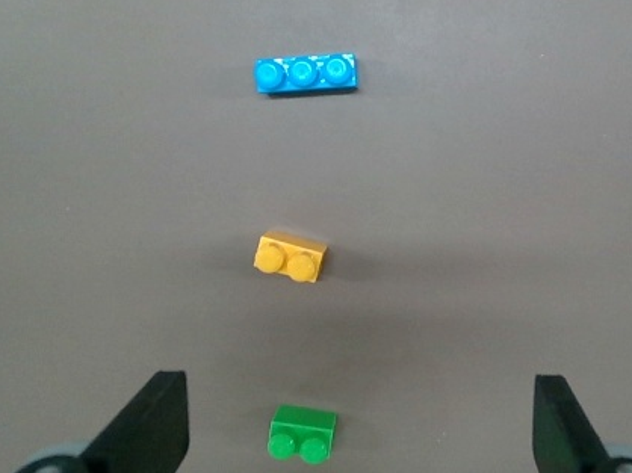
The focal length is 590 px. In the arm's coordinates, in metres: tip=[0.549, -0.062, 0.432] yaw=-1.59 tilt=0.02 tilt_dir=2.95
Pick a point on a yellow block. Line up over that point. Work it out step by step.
Yellow block: pixel (291, 256)
Where the gripper would land: (392, 180)
Error right in the image ≈ -0.098 m
Error up in the image ≈ -0.066 m
Image right, in the arm's axes = (cos(yaw), sin(yaw)) = (cos(-1.59), sin(-1.59)) = (-0.019, -1.000)
Image up, in the arm's axes = (-sin(yaw), cos(yaw)) = (1.000, -0.019)
Move = error right × image right + error up × image up = -0.098 × (-0.019, -1.000) + (-0.066) × (1.000, -0.019) = (-0.064, 0.099) m
New position = tip + move = (0.549, -0.062) + (-0.064, 0.099) = (0.485, 0.037) m
Distance to move = √((-0.064)² + 0.099²) = 0.118 m
Already lined up (within 0.02 m)? 0.118 ≥ 0.02, so no
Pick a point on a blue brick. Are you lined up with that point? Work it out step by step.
Blue brick: pixel (294, 74)
Where the gripper would land: (392, 180)
Error right in the image ≈ -0.087 m
Error up in the image ≈ 0.106 m
Image right, in the arm's axes = (cos(yaw), sin(yaw)) = (cos(-1.59), sin(-1.59)) = (-0.019, -1.000)
Image up, in the arm's axes = (-sin(yaw), cos(yaw)) = (1.000, -0.019)
Move = error right × image right + error up × image up = -0.087 × (-0.019, -1.000) + 0.106 × (1.000, -0.019) = (0.108, 0.085) m
New position = tip + move = (0.549, -0.062) + (0.108, 0.085) = (0.657, 0.023) m
Distance to move = √(0.108² + 0.085²) = 0.137 m
Lined up (within 0.02 m)? 0.137 ≥ 0.02, so no
